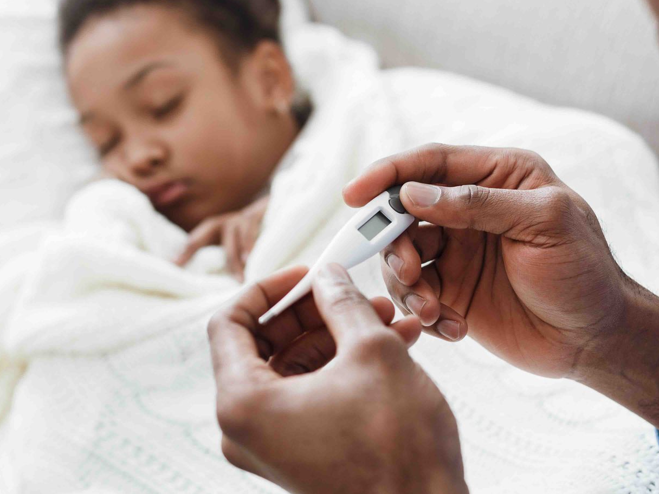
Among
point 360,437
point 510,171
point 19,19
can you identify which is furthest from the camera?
point 19,19

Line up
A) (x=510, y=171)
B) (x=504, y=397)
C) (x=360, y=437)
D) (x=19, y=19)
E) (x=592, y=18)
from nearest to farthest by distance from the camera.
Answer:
(x=360, y=437)
(x=510, y=171)
(x=504, y=397)
(x=592, y=18)
(x=19, y=19)

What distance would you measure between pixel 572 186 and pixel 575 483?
0.33m

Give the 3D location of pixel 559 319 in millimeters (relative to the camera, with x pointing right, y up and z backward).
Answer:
(162, -51, -515)

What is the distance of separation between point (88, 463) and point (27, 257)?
0.24 m

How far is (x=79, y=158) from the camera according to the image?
3.39ft

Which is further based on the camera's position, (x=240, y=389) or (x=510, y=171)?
(x=510, y=171)

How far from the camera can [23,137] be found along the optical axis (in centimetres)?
101

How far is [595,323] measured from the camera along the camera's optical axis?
1.67ft

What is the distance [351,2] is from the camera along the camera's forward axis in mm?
1145

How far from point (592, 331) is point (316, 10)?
871mm

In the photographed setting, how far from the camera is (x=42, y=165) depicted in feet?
3.29

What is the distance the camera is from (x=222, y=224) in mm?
877

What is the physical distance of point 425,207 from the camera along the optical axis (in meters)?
0.46

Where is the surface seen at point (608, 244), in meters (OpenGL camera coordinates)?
(0.20, 0.00, -0.52)

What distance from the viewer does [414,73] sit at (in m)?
0.98

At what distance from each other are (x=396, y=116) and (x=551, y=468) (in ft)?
1.43

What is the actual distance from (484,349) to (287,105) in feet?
1.80

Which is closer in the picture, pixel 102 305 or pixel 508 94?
pixel 102 305

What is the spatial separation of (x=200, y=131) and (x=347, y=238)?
1.75 ft

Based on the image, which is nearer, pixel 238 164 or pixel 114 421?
pixel 114 421

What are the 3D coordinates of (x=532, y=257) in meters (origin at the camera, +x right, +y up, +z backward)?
(0.14, -0.01, -0.49)

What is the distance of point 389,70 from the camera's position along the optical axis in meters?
1.09
